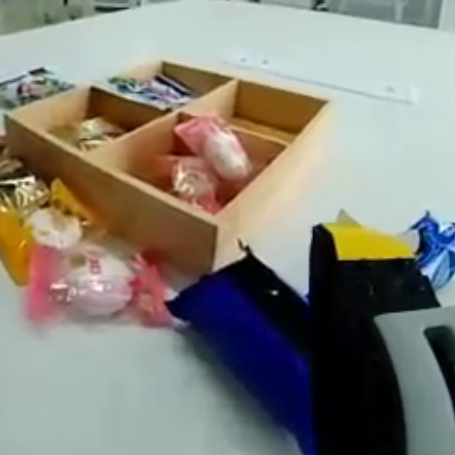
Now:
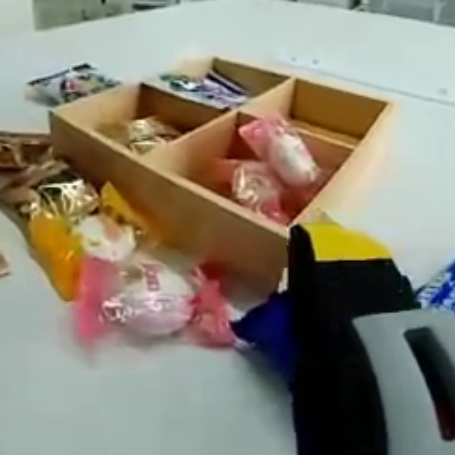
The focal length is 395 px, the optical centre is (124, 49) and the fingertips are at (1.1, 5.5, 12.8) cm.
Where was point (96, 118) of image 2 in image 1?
[48, 120]
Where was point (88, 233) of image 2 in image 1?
[39, 224]
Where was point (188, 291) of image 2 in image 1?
[128, 274]
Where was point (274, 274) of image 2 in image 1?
[206, 258]
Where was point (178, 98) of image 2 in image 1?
[124, 99]
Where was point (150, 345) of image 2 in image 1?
[94, 324]
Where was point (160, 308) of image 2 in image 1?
[101, 289]
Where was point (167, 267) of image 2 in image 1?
[109, 253]
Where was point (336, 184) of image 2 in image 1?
[265, 178]
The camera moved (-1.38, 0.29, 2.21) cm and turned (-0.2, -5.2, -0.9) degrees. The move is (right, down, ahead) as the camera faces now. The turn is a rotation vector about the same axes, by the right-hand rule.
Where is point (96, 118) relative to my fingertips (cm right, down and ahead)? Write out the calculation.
Same point in image 1: (48, 120)
Lens distortion: too large to triangulate
Estimated depth ≈ 32.1 cm
Right of the camera = (x - centre x) * depth / focal length = (96 - 124) * 32.1 / 395 = -2.3 cm
Down from the camera = (y - centre y) * depth / focal length = (118 - 49) * 32.1 / 395 = 5.6 cm
Offset = (right, down, depth) - fingertips = (-2.3, 5.6, 32.1) - (1.1, 5.5, 12.8) = (-3.4, 0.1, 19.3) cm
Between the fingers? no
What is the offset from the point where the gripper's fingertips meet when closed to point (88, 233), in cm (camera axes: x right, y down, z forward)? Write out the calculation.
Same point in image 1: (39, 224)
Lens distortion: too large to triangulate
Estimated depth ≈ 19.9 cm
Right of the camera ≈ -1.9 cm
Down from the camera ≈ 10.0 cm
Offset = (right, down, depth) - fingertips = (-1.9, 10.0, 19.9) - (1.1, 5.5, 12.8) = (-3.0, 4.5, 7.1) cm
Between the fingers? no
